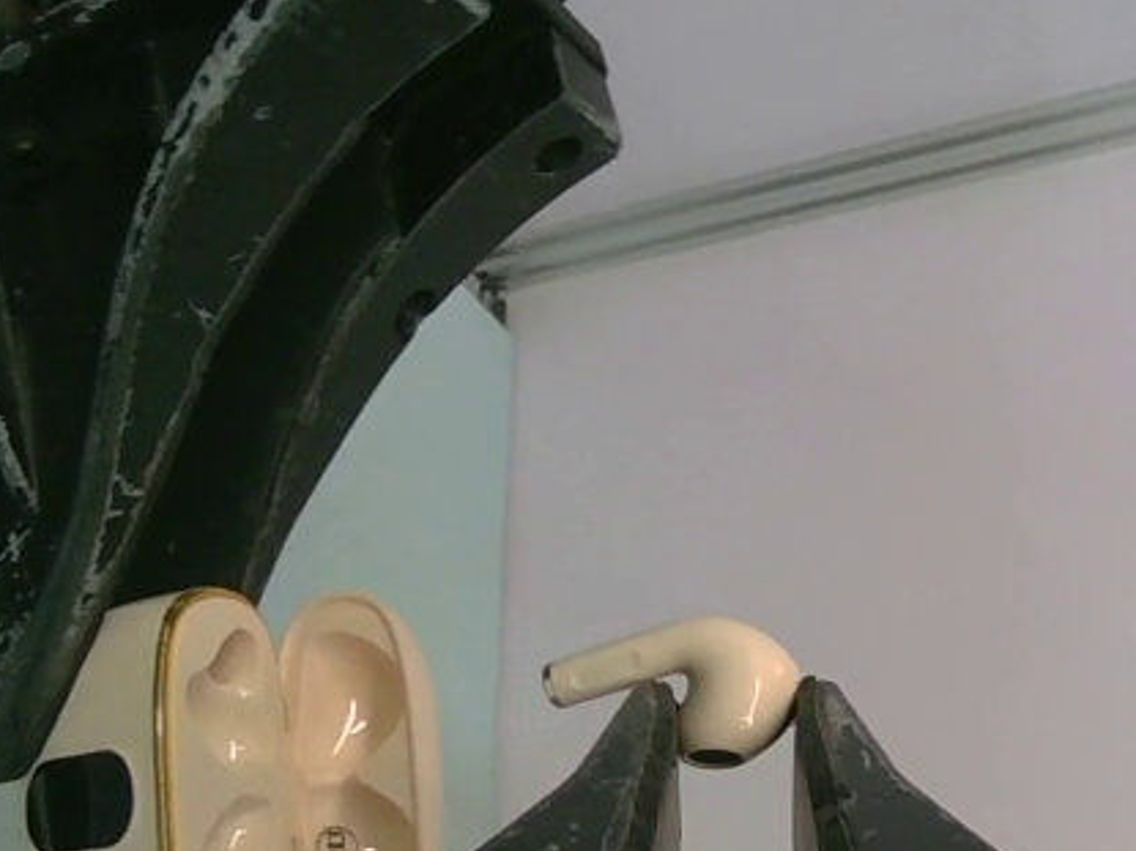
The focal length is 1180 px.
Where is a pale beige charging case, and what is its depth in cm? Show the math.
Position in the image: (239, 778)
Endpoints: (51, 745), (439, 752)
Span in pixels = √((439 - 51)² + (752 - 745)²) = 388 px
True span ≈ 5.0 cm
Distance from the camera = focal length · true span / span in pixels = 1180 · 5.0 / 388 = 15.2 cm
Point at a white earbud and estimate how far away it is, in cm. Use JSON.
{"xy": [740, 669], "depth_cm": 14.1}
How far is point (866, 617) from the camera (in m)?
0.79
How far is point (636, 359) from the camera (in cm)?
92.7
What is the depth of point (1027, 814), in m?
0.71
